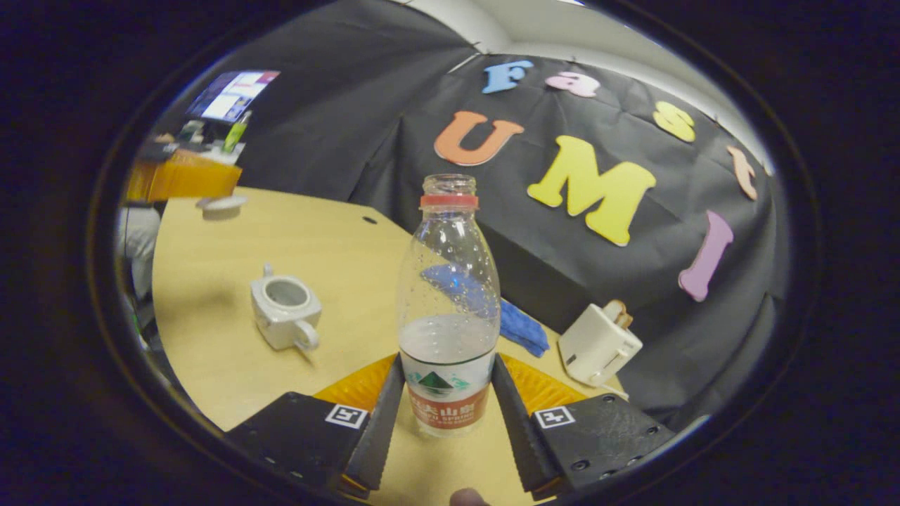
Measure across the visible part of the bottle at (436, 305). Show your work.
Physical size: about 5.5 cm
Opposite edges: (397, 305), (499, 305)
Size in the image = 499 - 397 = 102 px
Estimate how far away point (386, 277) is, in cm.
47.3
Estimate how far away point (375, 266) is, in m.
0.50
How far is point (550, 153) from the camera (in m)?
0.66
